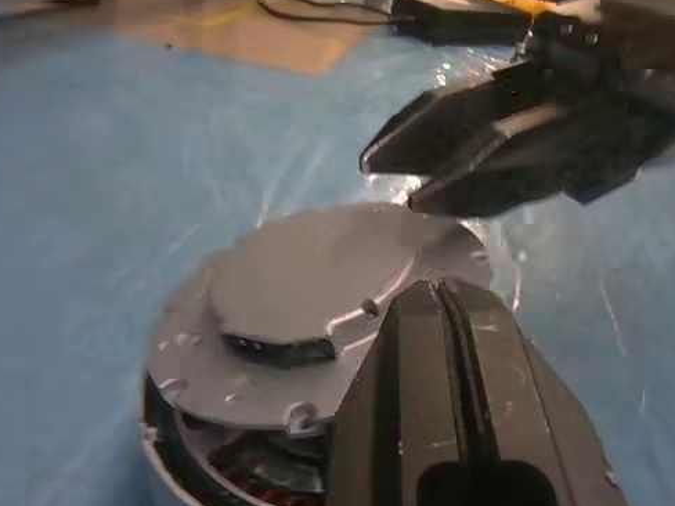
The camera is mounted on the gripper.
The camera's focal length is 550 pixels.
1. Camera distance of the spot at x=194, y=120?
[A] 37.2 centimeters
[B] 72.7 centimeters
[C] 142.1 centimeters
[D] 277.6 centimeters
A
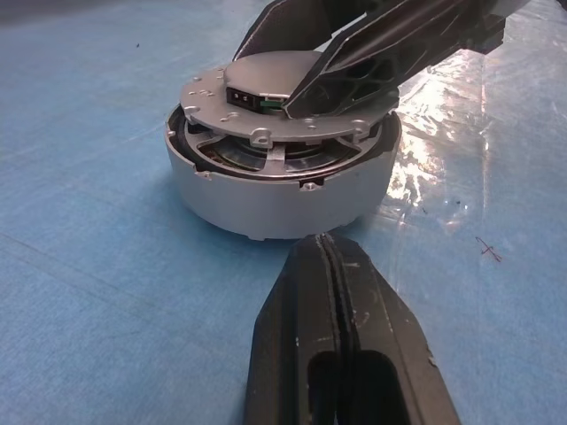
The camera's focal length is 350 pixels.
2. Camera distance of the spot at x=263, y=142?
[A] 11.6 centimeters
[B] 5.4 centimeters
A
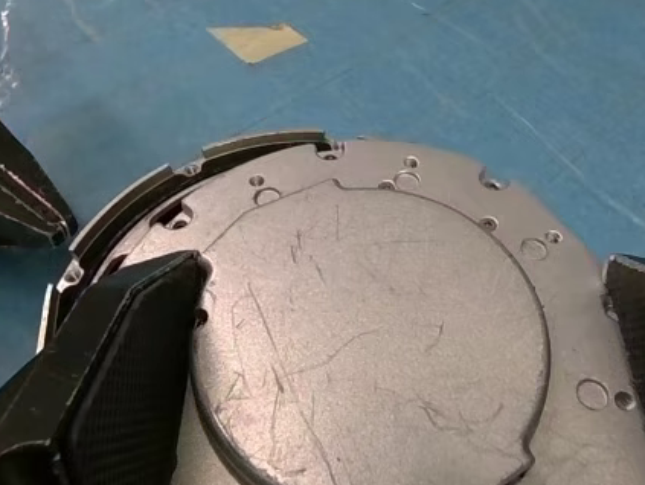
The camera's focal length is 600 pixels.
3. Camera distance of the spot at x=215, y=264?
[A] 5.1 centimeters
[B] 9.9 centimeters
B
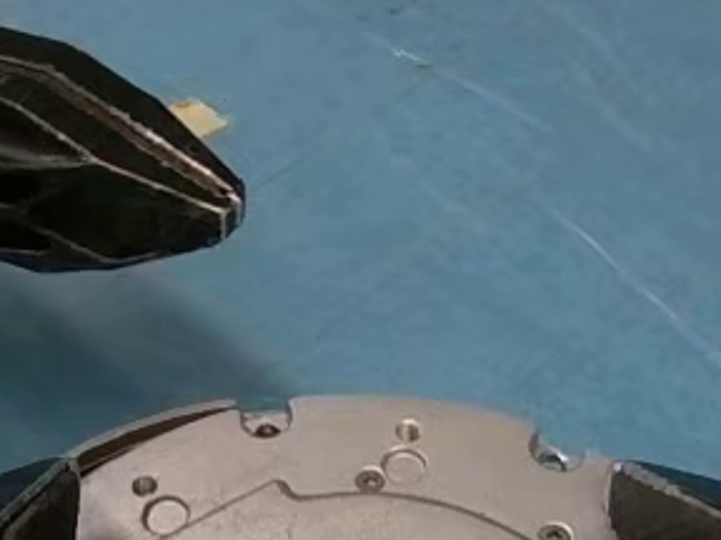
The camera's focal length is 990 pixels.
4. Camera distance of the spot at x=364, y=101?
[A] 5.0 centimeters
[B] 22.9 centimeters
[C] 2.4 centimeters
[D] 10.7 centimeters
B
